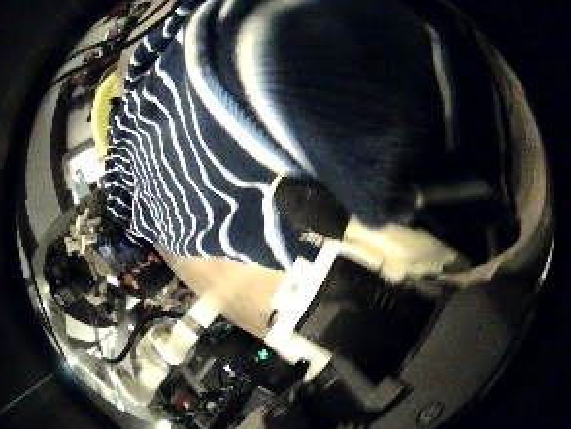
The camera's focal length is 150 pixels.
- How much further from the camera does the spot at pixel (x=199, y=282) appear to be than the spot at pixel (x=222, y=278)? Round it.
- About 0.09 meters
- Need depth of the spot at pixel (x=267, y=305) from the camera. Round it.
- About 0.15 meters
- the depth at the spot at pixel (x=245, y=280)? Round it.
- About 0.14 meters
